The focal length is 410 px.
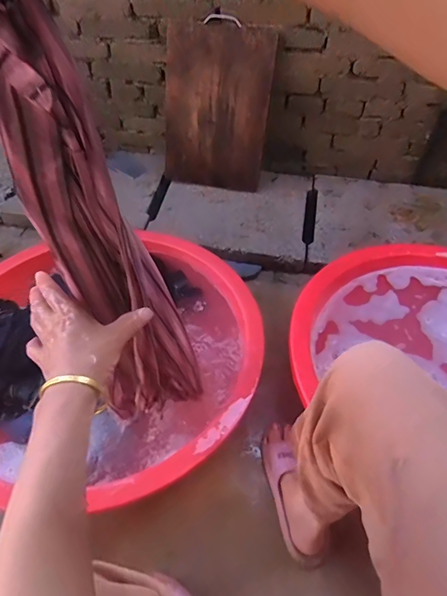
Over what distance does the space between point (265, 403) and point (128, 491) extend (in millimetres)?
404

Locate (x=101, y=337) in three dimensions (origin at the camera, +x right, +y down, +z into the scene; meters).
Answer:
(-0.117, 0.038, 0.389)

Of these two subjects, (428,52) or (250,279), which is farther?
(250,279)

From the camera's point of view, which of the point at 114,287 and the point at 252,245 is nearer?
the point at 114,287

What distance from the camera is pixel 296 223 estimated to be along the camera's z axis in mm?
1307

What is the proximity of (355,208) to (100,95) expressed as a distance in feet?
3.17

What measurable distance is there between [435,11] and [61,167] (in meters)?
0.25

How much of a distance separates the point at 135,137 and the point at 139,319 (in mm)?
1298

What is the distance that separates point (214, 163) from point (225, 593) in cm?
119.8

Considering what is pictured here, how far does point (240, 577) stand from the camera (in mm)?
706

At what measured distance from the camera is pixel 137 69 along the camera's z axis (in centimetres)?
133.9

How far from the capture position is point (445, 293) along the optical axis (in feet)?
3.33

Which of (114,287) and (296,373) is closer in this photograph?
(114,287)

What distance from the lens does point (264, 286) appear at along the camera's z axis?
1.14 meters

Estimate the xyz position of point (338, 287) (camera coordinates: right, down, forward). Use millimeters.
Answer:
(281, -26, 999)

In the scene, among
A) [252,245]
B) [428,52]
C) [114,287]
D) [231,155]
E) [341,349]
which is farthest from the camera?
[231,155]

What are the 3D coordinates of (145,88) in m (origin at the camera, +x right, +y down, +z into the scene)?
(-0.266, -0.710, 1.381)

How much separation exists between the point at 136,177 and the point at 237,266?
0.56 meters

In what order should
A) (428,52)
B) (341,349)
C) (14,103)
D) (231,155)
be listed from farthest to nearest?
(231,155) → (341,349) → (14,103) → (428,52)

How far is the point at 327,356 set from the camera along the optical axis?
35.16 inches

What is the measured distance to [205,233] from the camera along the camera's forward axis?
4.156 ft

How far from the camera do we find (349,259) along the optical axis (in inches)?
40.21

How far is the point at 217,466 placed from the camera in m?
0.81
